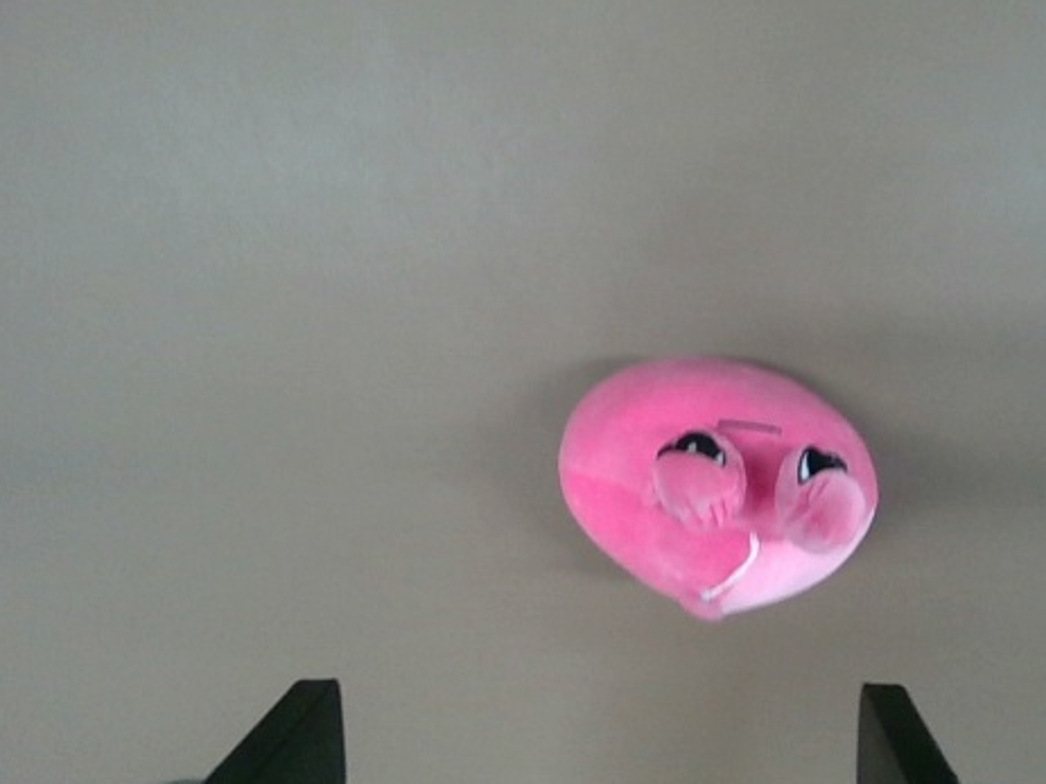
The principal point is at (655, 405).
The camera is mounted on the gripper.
<question>pos of the dark eye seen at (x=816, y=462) relative to cam, x right, y down, z forward, in centimetres</question>
<answer>(8.1, 2.8, 43.9)</answer>
<question>What is the camera-relative position of the pink toy, in centimetres, with the axes x right, y down, z forward?</question>
<answer>(2.6, 3.2, 41.5)</answer>
